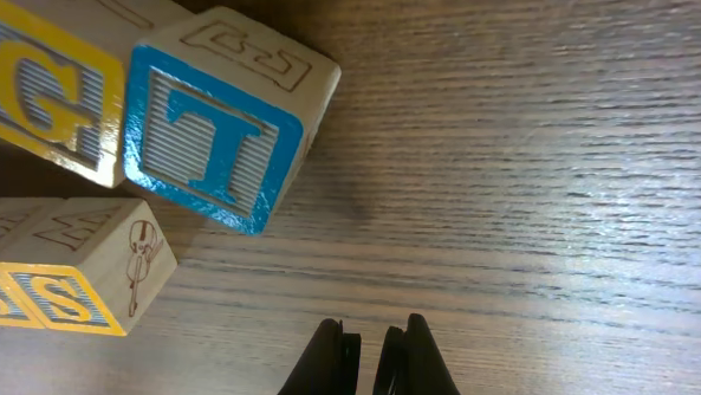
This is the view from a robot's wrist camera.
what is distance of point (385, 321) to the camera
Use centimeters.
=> 13.5cm
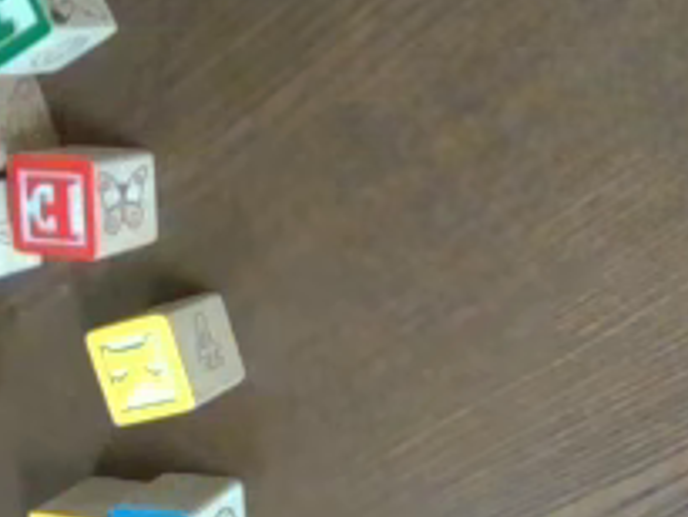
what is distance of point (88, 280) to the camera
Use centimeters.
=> 38.5cm
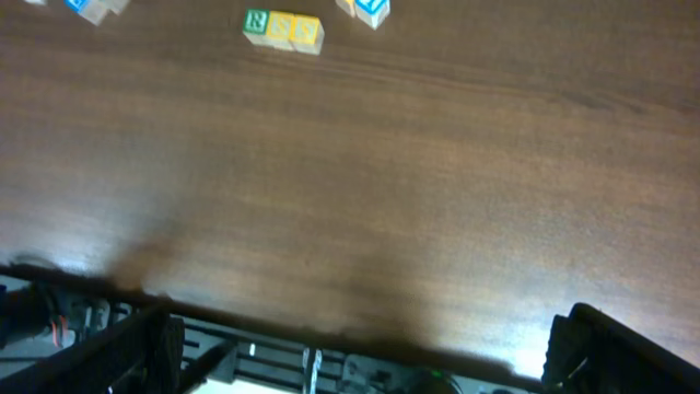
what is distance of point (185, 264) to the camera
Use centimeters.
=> 45.4cm
